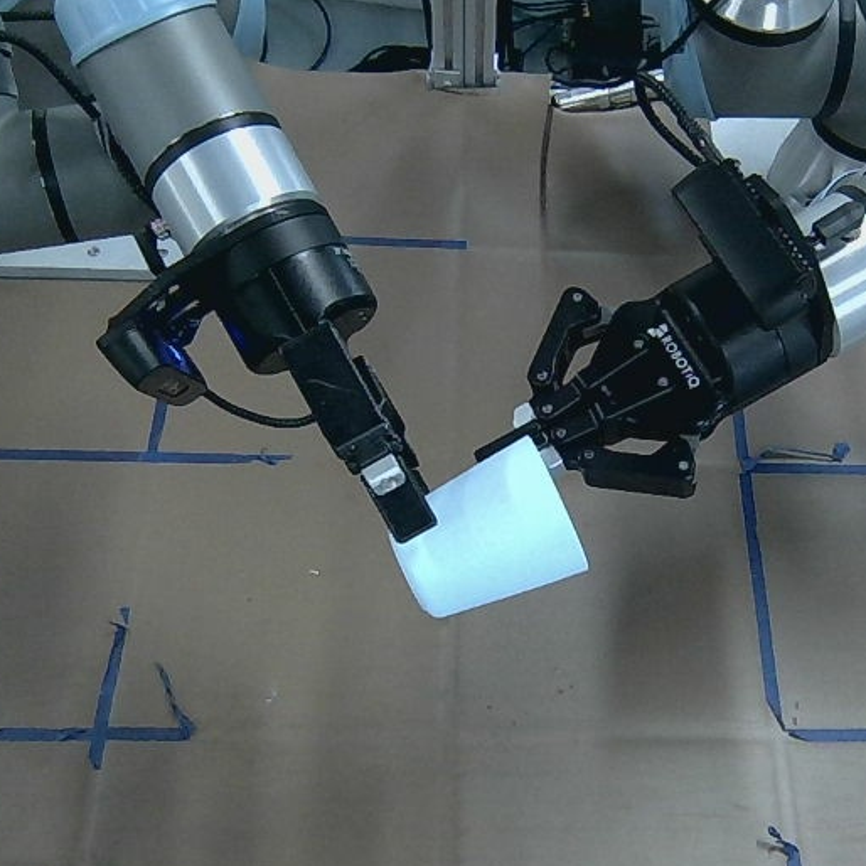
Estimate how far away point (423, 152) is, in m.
1.150
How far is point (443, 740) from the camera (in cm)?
85.1
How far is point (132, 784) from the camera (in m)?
0.827
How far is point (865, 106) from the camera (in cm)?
98.1
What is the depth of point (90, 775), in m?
0.826
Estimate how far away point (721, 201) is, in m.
0.538
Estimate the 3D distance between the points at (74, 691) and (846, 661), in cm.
57.7
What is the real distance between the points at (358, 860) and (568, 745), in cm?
16.9
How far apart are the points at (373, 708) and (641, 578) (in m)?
0.232
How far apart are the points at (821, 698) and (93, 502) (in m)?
0.591
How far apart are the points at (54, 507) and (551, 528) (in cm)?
53.5
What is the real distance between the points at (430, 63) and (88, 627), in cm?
65.7
